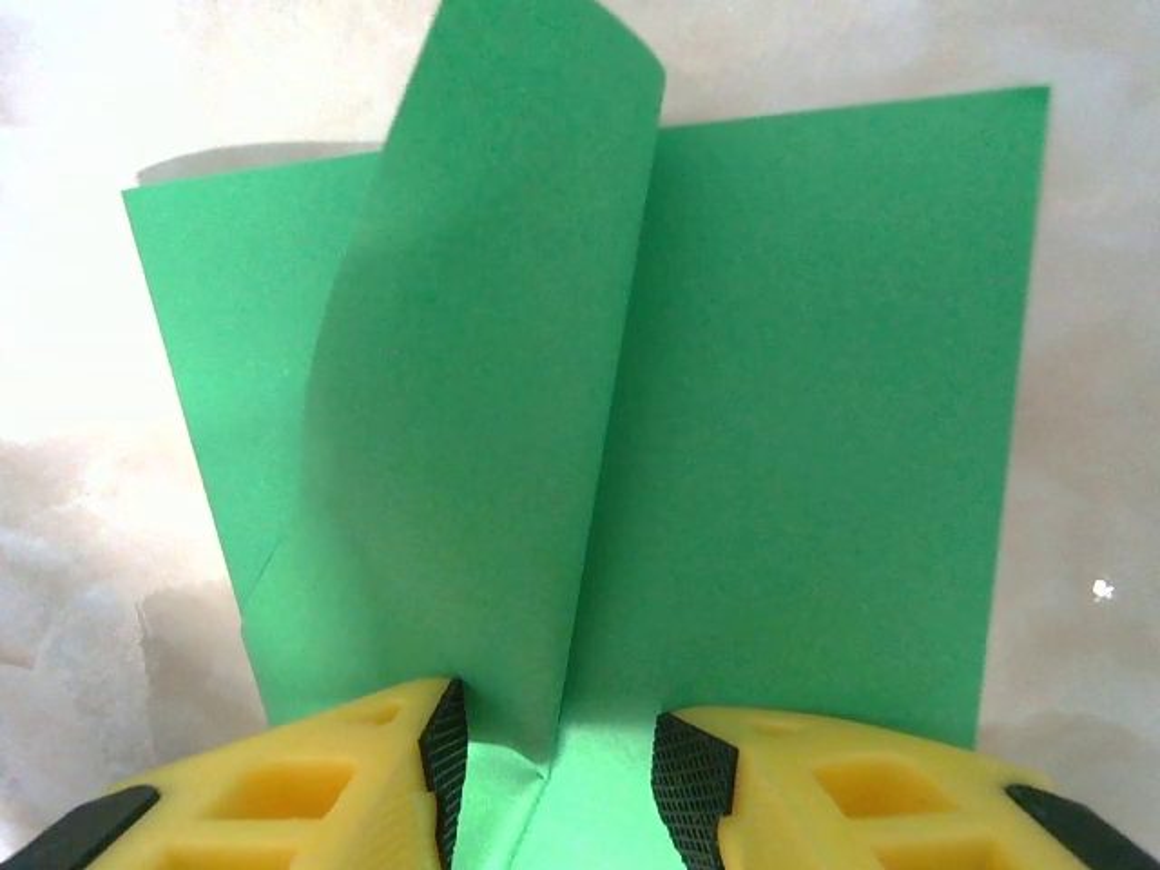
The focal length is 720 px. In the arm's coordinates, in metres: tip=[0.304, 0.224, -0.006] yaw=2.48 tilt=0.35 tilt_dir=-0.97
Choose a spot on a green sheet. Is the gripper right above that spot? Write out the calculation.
Green sheet: at (401, 343)
Where the gripper would land: (585, 712)
Offset right in the image ≈ -0.018 m
Offset up in the image ≈ 0.049 m
Image right, in the arm's axes = (cos(yaw), sin(yaw)) = (cos(2.48), sin(2.48)) = (-0.789, 0.614)
Image up, in the arm's axes = (-sin(yaw), cos(yaw)) = (-0.614, -0.789)
Move = offset right × image right + offset up × image up = -0.018 × (-0.789, 0.614) + 0.049 × (-0.614, -0.789) = (-0.016, -0.050) m
Goal = tip + move = (0.304, 0.224) + (-0.016, -0.050) = (0.288, 0.174) m
Distance to move = √((-0.016)² + (-0.050)²) = 0.052 m
Lined up (within 0.02 m)? 0.052 ≥ 0.02, so no
